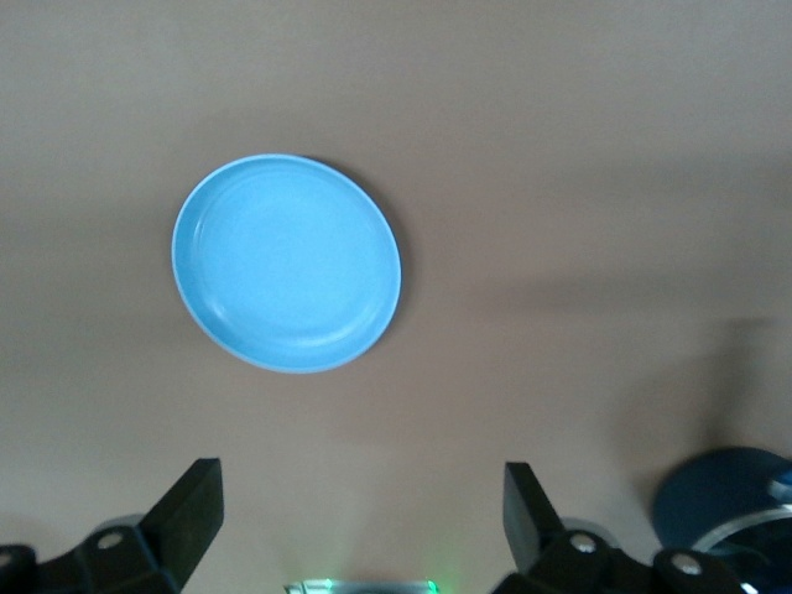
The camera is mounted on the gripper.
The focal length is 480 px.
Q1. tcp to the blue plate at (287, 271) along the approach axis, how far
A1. 27.7 centimetres.

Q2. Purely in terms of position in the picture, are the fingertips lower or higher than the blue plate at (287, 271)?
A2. Lower.

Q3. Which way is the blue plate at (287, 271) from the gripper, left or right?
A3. Left.

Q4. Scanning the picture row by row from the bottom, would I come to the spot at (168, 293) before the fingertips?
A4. No.

